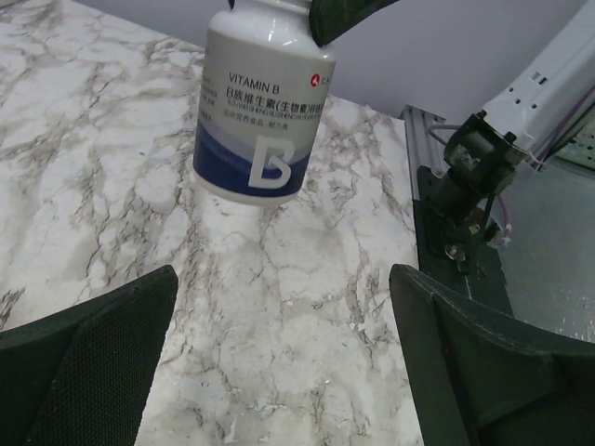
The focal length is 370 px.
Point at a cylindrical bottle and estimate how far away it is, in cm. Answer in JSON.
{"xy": [267, 74], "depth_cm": 12.6}
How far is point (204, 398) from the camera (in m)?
0.287
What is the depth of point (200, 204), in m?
0.421
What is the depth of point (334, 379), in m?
0.328
